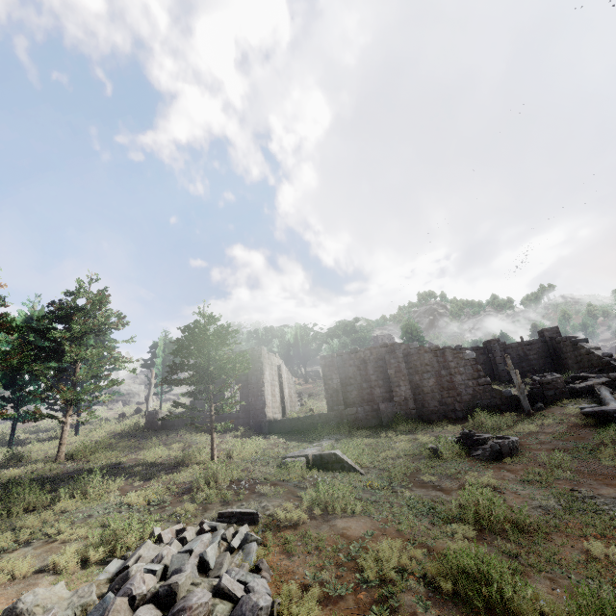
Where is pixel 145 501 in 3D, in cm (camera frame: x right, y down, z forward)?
(-542, 648, 1029)

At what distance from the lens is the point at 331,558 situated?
6.63 m

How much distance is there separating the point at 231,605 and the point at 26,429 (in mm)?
41173

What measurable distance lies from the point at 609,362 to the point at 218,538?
26.6 metres

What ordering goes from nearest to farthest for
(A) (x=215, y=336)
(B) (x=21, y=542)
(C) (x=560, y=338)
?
(B) (x=21, y=542)
(A) (x=215, y=336)
(C) (x=560, y=338)

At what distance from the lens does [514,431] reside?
1639 centimetres

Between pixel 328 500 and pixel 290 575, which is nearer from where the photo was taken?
pixel 290 575

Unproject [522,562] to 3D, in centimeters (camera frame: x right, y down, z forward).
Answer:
(457, 543, 657)

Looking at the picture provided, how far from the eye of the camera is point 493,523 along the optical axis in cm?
788

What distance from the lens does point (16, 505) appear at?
32.0 ft

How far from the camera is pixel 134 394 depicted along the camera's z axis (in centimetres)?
5419

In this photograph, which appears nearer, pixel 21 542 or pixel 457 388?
pixel 21 542

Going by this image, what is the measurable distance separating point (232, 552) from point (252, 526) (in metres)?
1.62

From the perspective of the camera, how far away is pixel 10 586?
6004 millimetres

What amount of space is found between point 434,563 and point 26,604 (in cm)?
694

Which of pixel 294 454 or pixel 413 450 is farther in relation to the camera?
pixel 413 450

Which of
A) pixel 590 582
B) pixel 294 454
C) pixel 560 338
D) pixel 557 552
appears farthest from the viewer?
pixel 560 338

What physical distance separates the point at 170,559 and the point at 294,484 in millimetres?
5535

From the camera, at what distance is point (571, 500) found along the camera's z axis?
878cm

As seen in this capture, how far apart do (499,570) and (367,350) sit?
18.5m

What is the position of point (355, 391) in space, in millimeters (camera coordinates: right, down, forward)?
(3647, 6373, 23578)

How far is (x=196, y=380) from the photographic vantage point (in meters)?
14.2

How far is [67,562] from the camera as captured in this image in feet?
22.4
